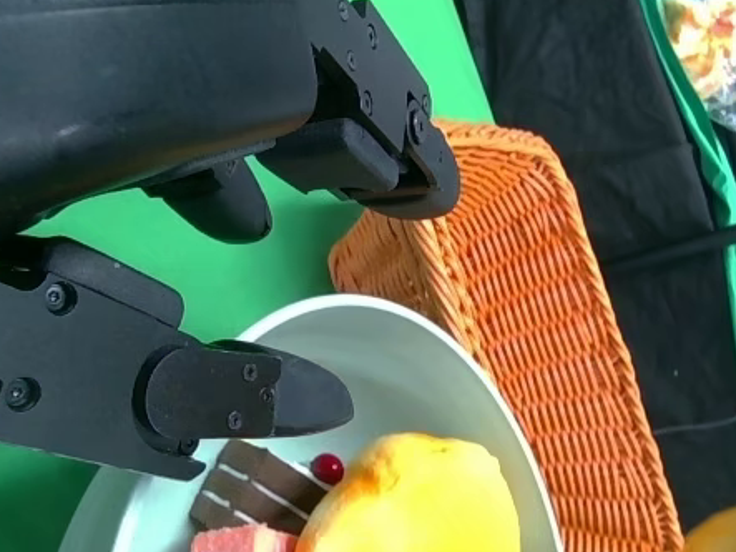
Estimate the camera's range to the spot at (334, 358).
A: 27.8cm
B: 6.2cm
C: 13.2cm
A
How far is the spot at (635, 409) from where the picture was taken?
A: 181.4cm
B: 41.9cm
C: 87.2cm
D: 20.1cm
B
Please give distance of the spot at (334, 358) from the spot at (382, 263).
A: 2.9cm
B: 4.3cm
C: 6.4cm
C
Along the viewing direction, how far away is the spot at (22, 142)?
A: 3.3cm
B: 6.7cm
B
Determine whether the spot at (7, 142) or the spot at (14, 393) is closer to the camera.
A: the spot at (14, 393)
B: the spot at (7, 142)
B
